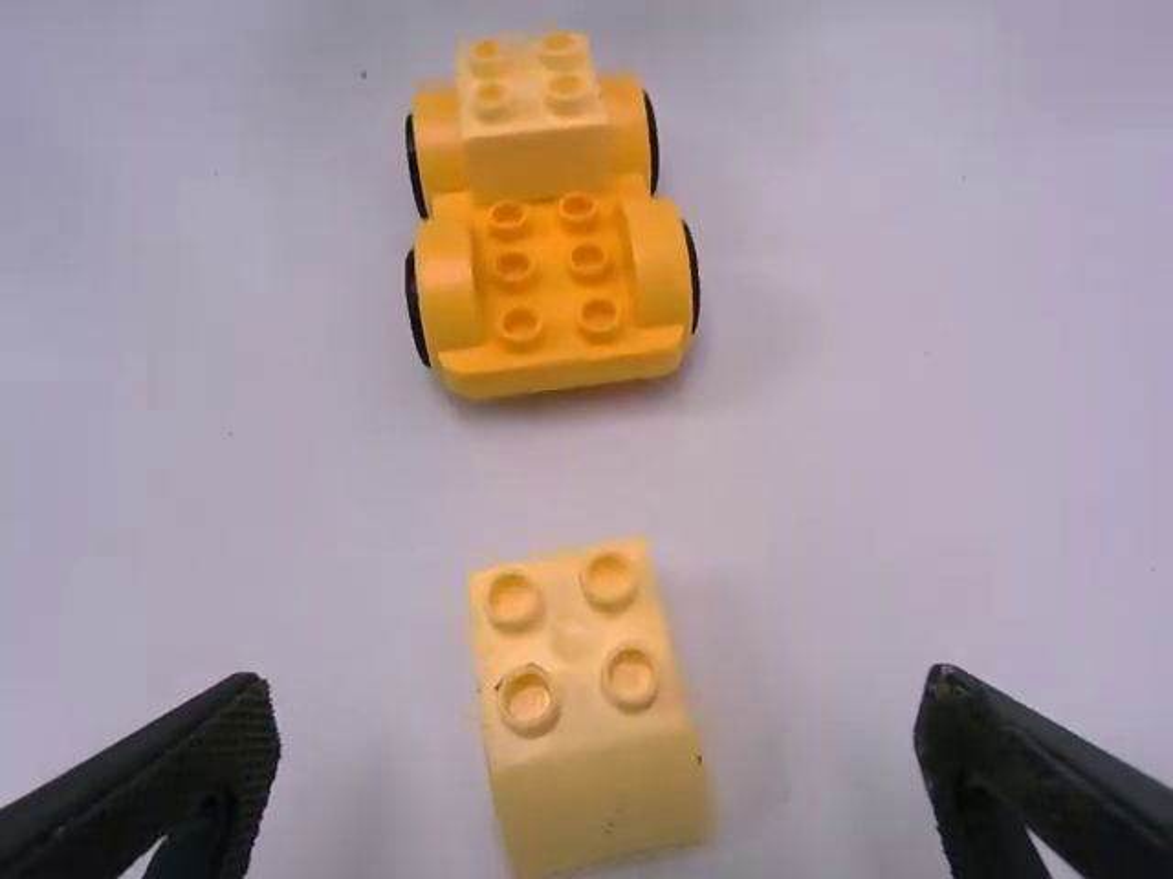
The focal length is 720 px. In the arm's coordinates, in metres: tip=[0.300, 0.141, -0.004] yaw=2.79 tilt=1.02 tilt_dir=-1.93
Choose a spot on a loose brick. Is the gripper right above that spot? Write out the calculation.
Loose brick: pixel (581, 705)
Where the gripper would land: (594, 735)
Gap right in the image ≈ -0.002 m
Gap up in the image ≈ 0.005 m
Image right, in the arm's axes = (cos(yaw), sin(yaw)) = (cos(2.79), sin(2.79)) = (-0.939, 0.344)
Image up, in the arm's axes = (-sin(yaw), cos(yaw)) = (-0.344, -0.939)
Move = gap right · image right + gap up · image up = -0.002 · (-0.939, 0.344) + 0.005 · (-0.344, -0.939) = (0.000, -0.005) m
New position = tip + move = (0.300, 0.141) + (0.000, -0.005) = (0.300, 0.136) m
Distance to move = √(0.000² + (-0.005)²) = 0.005 m
Lined up (within 0.02 m)? 0.005 < 0.02, so yes
